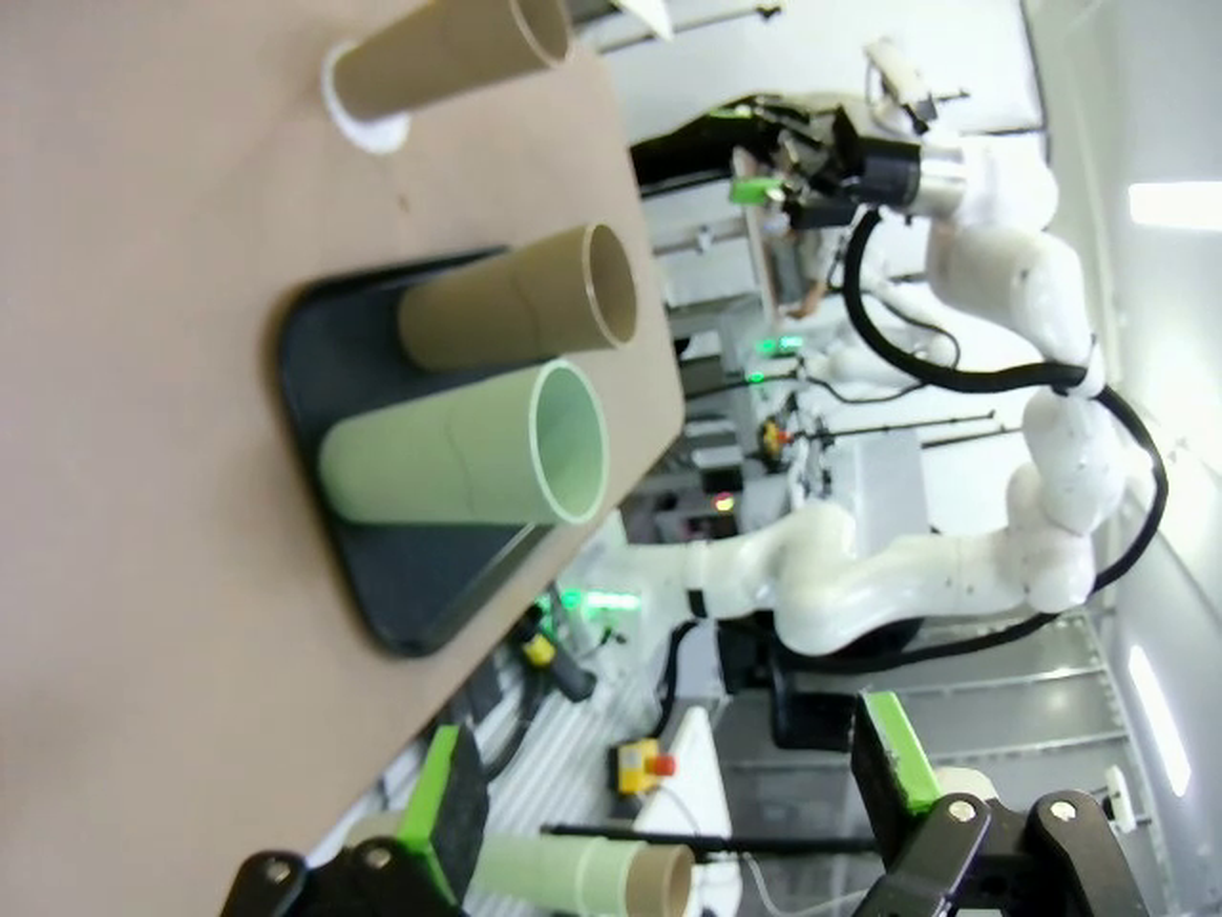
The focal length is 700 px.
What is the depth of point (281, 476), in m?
0.376
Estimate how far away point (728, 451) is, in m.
2.575
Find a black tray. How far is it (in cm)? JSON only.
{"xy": [417, 577], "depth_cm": 47.5}
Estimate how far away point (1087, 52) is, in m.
2.687
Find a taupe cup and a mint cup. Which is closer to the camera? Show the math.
Taupe cup: pixel (554, 297), depth ≈ 41.4 cm
Mint cup: pixel (503, 449), depth ≈ 33.2 cm
Comparison: 33.2 < 41.4
Closer to the camera: mint cup
